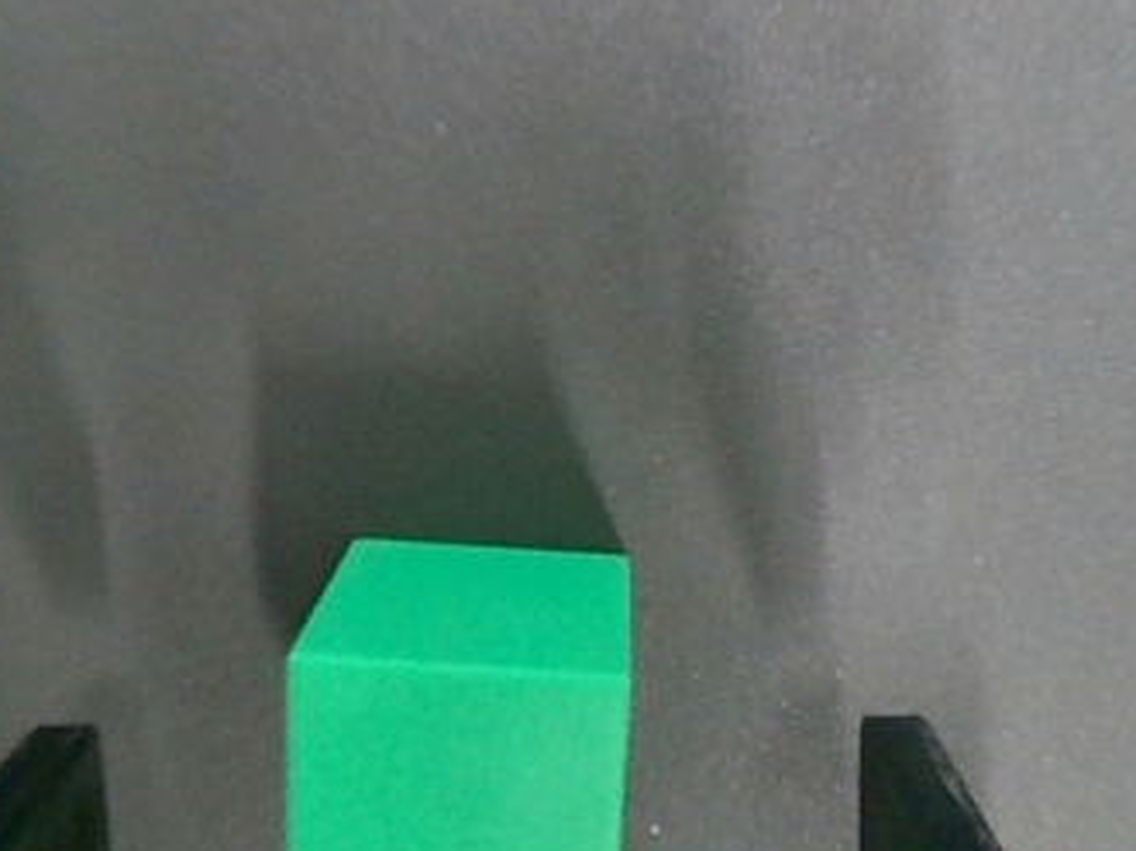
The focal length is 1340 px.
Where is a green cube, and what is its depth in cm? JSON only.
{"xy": [459, 673], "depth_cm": 13.5}
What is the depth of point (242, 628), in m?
0.167
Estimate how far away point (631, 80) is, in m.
0.155
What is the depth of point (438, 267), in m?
0.159
